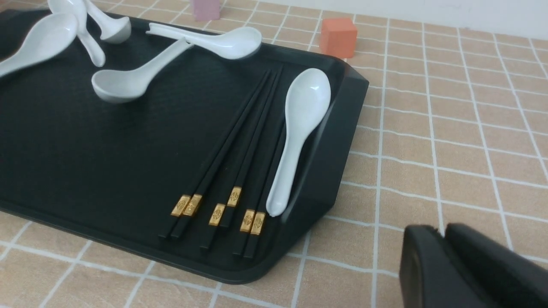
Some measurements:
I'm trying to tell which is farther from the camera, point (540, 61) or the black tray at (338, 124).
Point (540, 61)
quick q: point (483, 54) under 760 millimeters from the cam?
Yes
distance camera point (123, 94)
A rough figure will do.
356 millimeters
